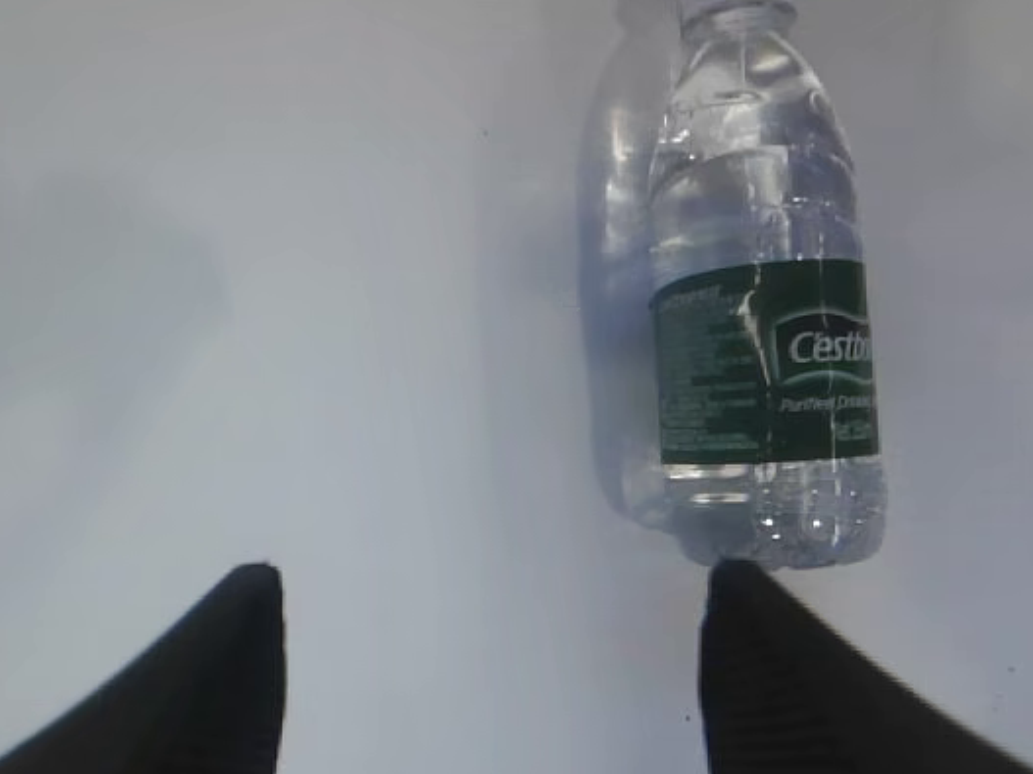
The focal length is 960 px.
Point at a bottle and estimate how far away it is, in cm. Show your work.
Location: (769, 428)
Edges: (651, 266), (862, 246)
Size in pixels = sqrt((862 - 651)^2 + (266 - 246)^2) = 212 px
Real size: about 5.7 cm
Depth = focal length * real size / size in pixels = 960 * 5.7 / 212 = 25.8 cm
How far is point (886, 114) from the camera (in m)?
0.322
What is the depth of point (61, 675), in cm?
29.7
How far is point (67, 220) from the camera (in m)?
0.302
